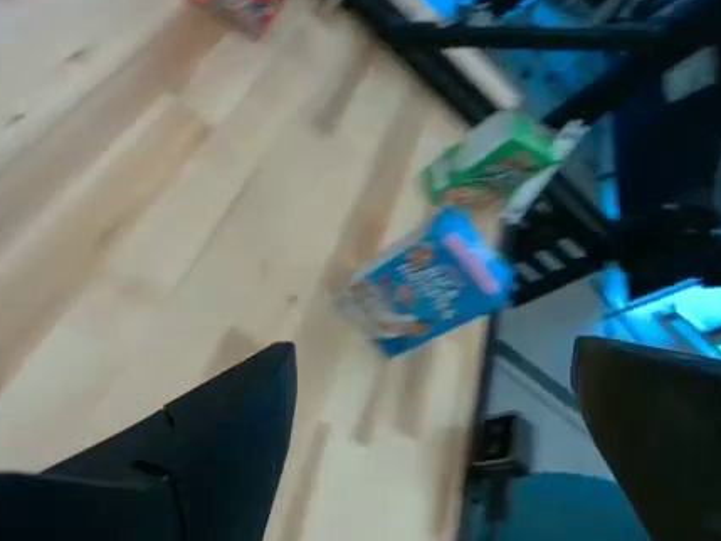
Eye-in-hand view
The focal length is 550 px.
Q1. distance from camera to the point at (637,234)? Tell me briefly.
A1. It's roughly 32.0 inches from the lens.

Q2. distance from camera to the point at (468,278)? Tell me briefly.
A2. It's roughly 15.2 inches from the lens.

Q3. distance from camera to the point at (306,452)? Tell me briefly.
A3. It's roughly 15.1 inches from the lens.

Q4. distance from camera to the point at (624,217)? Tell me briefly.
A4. It's roughly 32.2 inches from the lens.

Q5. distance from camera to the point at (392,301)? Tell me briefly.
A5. It's roughly 16.9 inches from the lens.

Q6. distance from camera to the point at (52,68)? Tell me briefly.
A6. It's roughly 15.1 inches from the lens.

